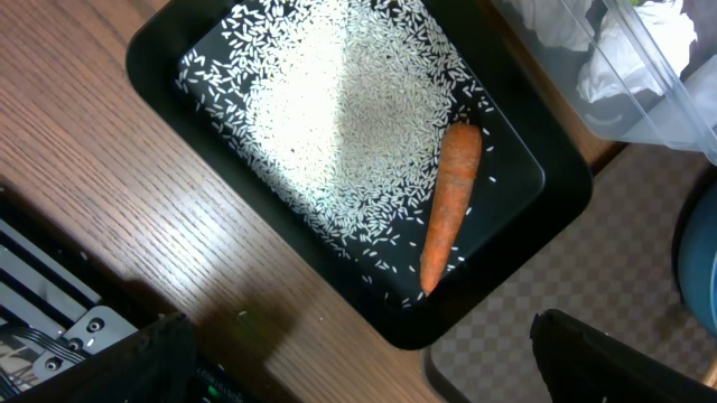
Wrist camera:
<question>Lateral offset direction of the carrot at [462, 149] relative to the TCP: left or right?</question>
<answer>From what I can see, right.</answer>
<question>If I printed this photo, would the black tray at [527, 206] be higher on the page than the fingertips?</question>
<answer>Yes.</answer>
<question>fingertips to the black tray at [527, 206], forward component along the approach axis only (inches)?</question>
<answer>Something like 7.5 in.</answer>
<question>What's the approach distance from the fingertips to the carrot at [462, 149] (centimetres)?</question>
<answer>Still 16.9 cm.</answer>
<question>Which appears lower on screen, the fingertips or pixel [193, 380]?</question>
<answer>In the shot, pixel [193, 380] appears lower than the fingertips.</answer>
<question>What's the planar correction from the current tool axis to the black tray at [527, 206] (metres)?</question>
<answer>Move 0.134 m right and 0.059 m down.</answer>
